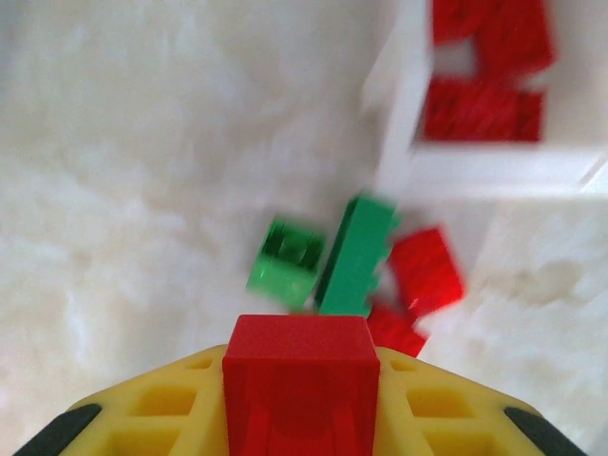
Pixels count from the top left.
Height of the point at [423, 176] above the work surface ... 3.8 centimetres.
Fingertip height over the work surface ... 11.8 centimetres.
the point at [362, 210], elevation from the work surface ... 3.1 centimetres.
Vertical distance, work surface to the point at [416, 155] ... 4.5 centimetres.
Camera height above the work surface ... 21.2 centimetres.
